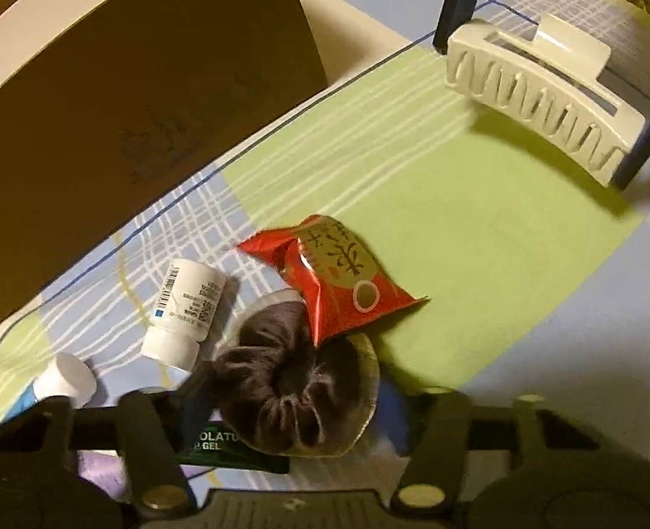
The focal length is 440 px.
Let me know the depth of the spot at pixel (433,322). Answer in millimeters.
Approximately 170 millimeters.

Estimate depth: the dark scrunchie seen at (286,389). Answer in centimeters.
Approximately 14.3 centimeters.

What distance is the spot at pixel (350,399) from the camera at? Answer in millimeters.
I'd estimate 137 millimeters.

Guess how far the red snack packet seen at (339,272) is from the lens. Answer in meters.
Depth: 0.161 meters.

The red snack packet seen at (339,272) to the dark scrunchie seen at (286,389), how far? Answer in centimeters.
4.7 centimeters or so.

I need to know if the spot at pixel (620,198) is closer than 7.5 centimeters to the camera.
No.

